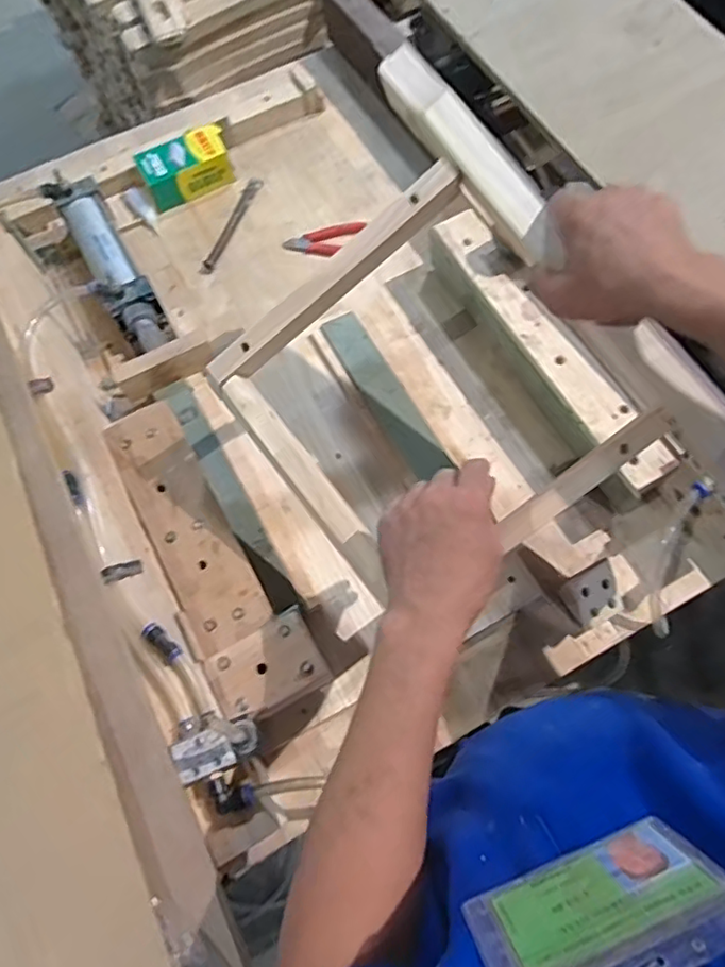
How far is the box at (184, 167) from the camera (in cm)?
88.7
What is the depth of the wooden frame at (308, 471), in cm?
53.3
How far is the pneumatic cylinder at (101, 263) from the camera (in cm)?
80.6
